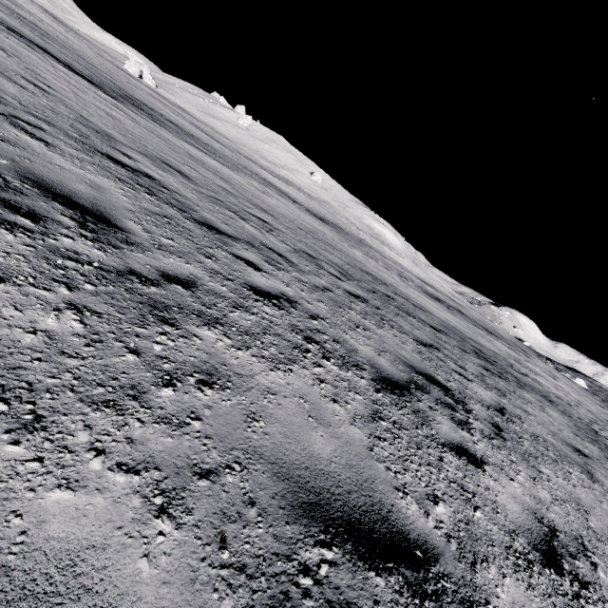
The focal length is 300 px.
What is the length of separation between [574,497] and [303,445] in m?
5.18

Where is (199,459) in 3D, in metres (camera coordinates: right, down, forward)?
(-0.57, 0.85, 1.67)

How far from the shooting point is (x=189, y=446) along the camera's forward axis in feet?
5.56

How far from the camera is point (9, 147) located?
3.57 metres

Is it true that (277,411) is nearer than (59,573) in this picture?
No

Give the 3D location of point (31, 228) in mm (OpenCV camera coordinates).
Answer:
(-2268, -629, 2533)

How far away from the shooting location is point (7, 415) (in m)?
1.31

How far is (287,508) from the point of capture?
5.65 feet

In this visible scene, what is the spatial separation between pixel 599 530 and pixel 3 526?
635 cm

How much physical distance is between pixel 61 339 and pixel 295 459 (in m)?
1.64

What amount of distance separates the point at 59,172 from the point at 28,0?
76.8 metres

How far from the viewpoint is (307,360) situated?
339 centimetres

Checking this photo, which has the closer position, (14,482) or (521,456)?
(14,482)

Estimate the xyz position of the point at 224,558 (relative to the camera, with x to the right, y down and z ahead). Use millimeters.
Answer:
(-349, 1117, 1336)

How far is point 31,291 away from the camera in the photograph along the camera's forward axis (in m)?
1.97

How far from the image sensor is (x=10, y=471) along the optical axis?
1.17 meters

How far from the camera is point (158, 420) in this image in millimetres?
1720

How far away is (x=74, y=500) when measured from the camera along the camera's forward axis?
121cm

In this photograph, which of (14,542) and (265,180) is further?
(265,180)

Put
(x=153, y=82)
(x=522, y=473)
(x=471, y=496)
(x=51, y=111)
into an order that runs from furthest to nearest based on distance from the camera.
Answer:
(x=153, y=82), (x=51, y=111), (x=522, y=473), (x=471, y=496)

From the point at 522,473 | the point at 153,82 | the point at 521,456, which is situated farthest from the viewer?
the point at 153,82

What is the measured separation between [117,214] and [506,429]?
23.7 feet

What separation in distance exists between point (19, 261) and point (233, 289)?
6.73 feet
